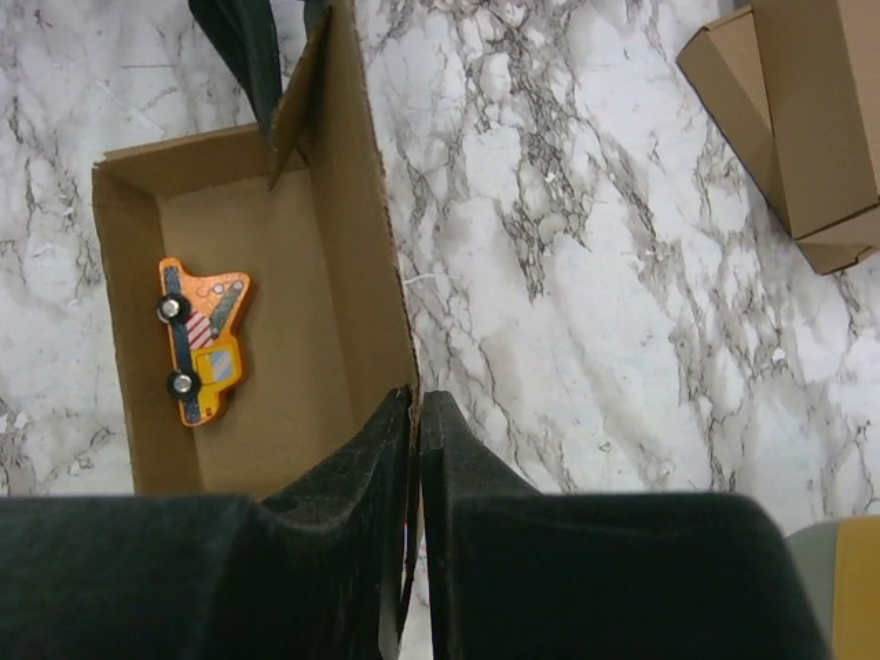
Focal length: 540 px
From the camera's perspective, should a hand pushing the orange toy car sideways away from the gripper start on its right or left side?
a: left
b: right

b: right

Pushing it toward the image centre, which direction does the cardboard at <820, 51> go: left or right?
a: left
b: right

a: left

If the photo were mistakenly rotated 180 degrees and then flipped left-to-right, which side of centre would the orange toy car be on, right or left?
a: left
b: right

a: left

